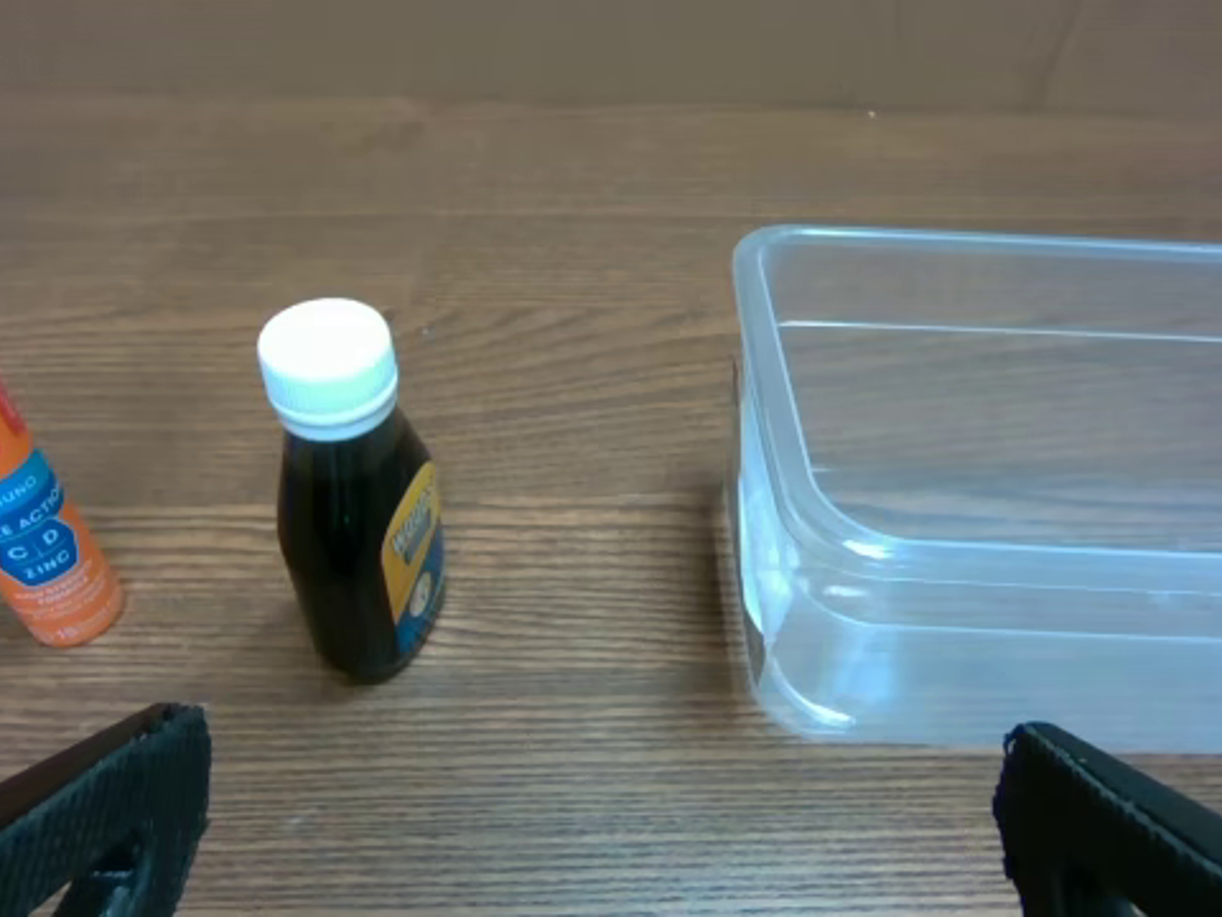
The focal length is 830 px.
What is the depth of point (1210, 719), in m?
0.225
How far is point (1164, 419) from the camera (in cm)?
30.1
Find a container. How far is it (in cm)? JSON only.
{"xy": [1070, 495], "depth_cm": 31.7}
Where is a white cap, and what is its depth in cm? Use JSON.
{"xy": [329, 370], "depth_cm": 17.9}
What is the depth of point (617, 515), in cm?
30.1
